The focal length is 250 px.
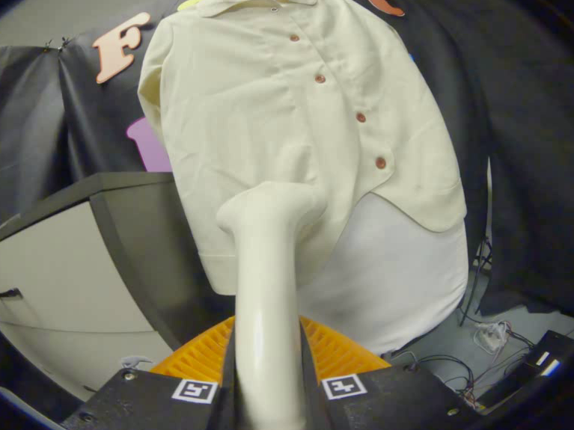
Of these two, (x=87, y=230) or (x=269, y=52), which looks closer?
(x=87, y=230)

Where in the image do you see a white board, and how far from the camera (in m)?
[392,282], 0.321 m

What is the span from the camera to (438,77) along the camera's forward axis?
593 mm

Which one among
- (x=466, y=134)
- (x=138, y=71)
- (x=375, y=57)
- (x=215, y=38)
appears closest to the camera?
(x=215, y=38)

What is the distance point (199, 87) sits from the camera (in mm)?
276

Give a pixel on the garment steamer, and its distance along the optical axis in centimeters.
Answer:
[265,297], 11.9 centimeters

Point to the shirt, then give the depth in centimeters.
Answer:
[295, 111], 29.3 centimeters

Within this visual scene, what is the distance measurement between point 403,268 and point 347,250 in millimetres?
94

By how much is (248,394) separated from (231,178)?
258 millimetres

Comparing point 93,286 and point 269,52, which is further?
point 269,52

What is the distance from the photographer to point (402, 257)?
317 mm

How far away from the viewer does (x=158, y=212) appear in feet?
0.808

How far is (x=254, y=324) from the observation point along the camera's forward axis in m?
0.108

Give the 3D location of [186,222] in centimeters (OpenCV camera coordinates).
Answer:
(-13.9, 1.2, 32.1)

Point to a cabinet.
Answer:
(63, 274)

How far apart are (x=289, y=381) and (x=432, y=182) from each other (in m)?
0.332

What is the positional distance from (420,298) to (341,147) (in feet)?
0.944

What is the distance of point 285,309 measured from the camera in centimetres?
11.7

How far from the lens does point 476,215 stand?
0.755m

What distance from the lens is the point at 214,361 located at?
3.45 inches

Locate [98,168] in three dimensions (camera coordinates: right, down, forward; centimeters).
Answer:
(-62.0, -18.0, 62.4)
